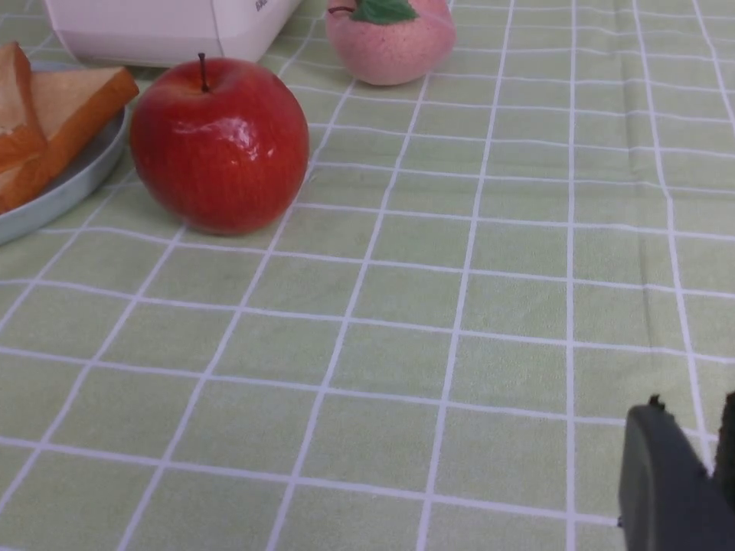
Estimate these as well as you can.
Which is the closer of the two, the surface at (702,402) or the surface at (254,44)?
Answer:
The surface at (702,402).
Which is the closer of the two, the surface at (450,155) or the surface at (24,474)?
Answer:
The surface at (24,474).
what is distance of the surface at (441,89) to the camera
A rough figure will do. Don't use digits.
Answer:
Forty-five centimetres.
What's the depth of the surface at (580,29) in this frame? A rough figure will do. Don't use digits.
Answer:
Fifty centimetres.
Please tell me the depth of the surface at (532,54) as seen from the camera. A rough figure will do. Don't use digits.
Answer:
Forty-eight centimetres.
